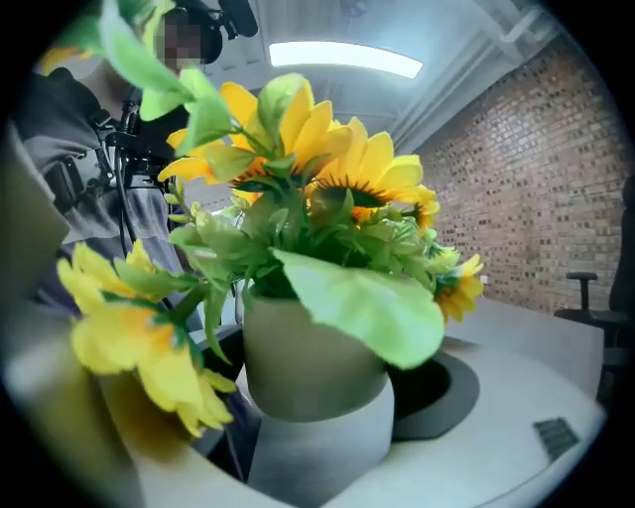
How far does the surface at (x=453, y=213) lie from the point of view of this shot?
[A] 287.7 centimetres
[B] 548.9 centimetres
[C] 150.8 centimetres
C
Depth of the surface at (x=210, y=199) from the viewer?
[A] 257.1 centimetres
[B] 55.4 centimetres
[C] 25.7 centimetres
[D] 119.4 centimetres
A
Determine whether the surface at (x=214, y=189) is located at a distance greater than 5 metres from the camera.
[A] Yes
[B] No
B
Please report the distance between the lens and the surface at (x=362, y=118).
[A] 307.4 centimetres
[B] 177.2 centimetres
B
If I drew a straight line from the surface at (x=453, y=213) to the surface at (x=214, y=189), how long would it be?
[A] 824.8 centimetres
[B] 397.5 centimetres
B
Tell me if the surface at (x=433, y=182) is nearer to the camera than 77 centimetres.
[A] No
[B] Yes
A
